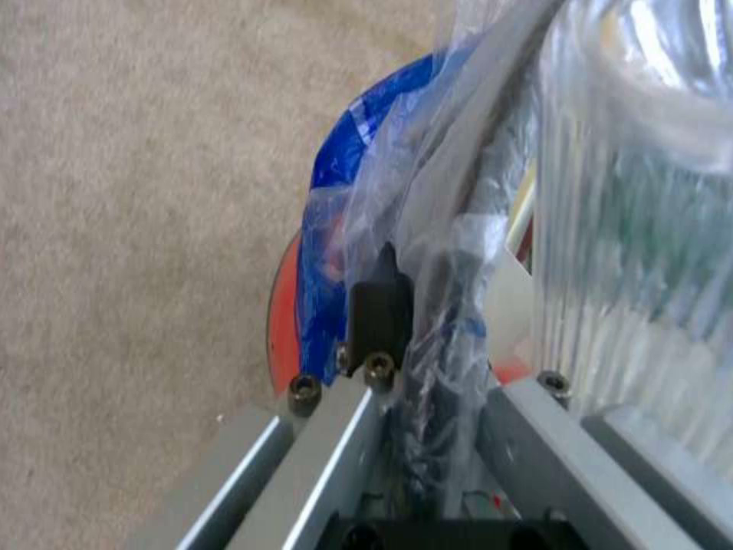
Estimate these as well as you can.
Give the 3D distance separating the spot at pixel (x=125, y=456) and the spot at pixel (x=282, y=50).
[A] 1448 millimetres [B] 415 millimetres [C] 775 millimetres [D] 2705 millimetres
[B]
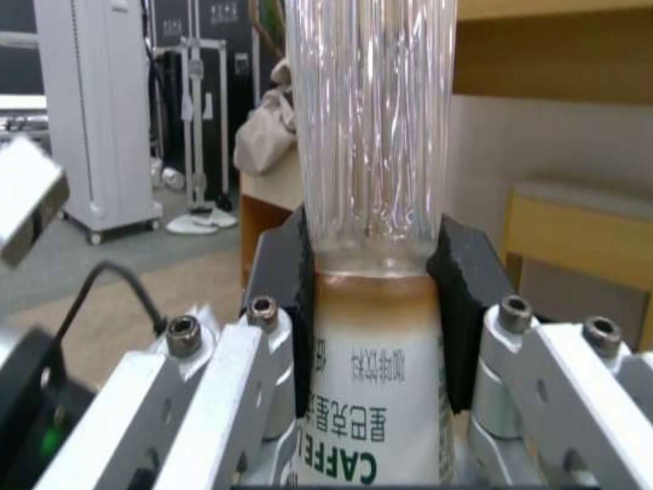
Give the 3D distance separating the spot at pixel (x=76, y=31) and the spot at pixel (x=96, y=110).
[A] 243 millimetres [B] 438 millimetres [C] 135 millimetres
[A]
